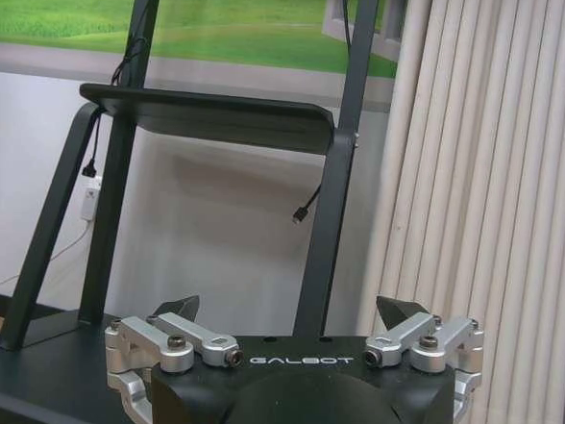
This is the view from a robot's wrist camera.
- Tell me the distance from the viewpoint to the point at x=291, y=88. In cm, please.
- Maybe 93.8 cm.
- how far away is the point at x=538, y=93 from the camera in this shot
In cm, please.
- About 71.8 cm.
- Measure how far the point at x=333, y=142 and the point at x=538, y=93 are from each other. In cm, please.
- It's about 40.9 cm.
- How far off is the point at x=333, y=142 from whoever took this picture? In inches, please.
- About 25.7 in from the camera.
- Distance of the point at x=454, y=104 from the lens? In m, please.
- Around 0.738 m.
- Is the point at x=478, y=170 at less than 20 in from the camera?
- no
